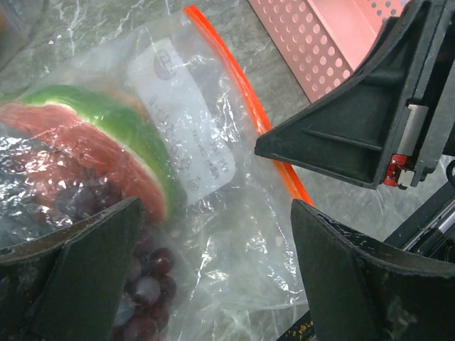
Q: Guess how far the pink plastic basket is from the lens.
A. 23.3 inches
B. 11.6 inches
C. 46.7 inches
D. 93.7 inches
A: B.
